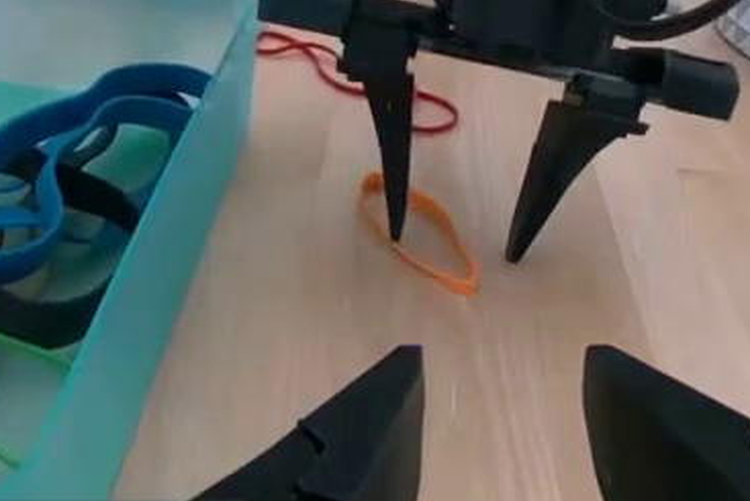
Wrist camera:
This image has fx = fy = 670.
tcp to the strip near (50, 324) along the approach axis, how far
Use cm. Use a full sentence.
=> The approach-axis offset between the TCP and the strip near (50, 324) is 9.1 centimeters.
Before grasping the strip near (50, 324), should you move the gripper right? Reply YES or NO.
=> NO.
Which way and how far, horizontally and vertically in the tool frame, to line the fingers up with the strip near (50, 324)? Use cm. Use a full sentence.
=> To line the gripper up with the strip near (50, 324) in its own frame, it should move 13.2 centimeters left and 3.7 centimeters down.
